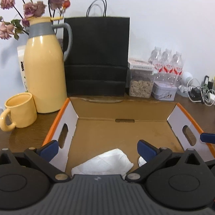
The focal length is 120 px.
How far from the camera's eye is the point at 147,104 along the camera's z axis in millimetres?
340

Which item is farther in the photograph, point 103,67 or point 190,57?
point 190,57

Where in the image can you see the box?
(125, 109)

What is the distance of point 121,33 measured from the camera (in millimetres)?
396

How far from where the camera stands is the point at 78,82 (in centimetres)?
48.9

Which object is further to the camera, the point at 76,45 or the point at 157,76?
the point at 157,76

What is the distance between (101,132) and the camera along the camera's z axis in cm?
31.8

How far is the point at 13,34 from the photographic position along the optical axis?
11.53 inches

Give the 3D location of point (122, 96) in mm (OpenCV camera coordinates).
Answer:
(65, -45, 518)

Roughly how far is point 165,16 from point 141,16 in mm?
133

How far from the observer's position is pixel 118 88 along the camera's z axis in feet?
1.644

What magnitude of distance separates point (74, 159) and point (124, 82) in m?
0.354

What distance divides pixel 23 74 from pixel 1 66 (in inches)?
14.13

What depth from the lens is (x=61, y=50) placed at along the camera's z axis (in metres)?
0.348

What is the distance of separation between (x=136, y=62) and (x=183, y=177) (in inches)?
17.66

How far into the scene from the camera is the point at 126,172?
218mm

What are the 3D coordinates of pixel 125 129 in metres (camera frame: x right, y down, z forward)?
(0.050, 0.060, 0.332)

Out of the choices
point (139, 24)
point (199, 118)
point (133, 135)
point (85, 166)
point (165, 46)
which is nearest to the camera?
point (85, 166)
